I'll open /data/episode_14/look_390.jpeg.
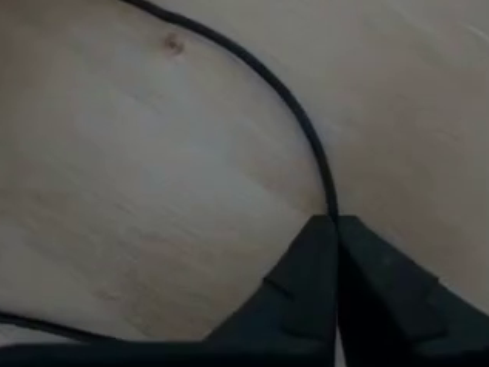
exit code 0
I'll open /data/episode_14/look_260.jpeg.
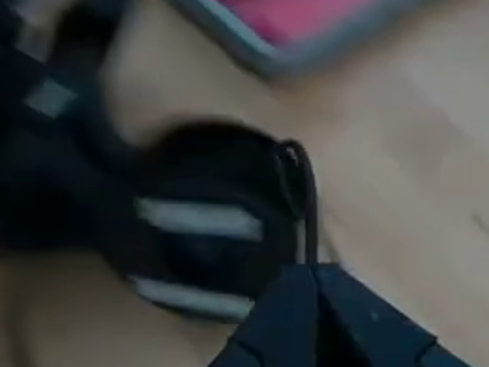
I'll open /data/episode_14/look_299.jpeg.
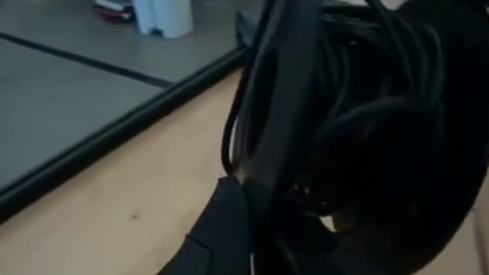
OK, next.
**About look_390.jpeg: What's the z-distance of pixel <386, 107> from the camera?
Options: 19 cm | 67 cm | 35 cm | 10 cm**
10 cm

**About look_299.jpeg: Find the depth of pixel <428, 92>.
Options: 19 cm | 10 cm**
10 cm

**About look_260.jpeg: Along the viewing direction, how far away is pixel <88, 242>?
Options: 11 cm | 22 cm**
22 cm

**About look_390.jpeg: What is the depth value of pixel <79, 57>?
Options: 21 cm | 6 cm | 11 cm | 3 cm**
11 cm

